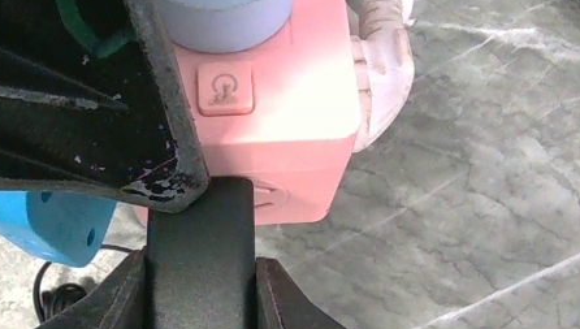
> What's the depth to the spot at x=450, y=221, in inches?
8.0
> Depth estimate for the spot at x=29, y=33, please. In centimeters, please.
8.2
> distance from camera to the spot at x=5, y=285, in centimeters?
20.8
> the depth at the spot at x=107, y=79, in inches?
3.7
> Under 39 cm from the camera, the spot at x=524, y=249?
Yes.
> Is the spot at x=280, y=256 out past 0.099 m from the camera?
Yes.
